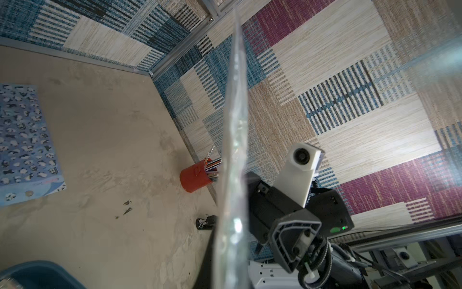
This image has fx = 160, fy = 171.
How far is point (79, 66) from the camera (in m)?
0.458
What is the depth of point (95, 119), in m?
0.435
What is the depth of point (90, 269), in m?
0.304
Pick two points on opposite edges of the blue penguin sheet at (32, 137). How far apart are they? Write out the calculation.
Real size ≈ 22.7 cm
Edges: (32, 85), (32, 198)
Size in the image = 198 − 85 = 113 px
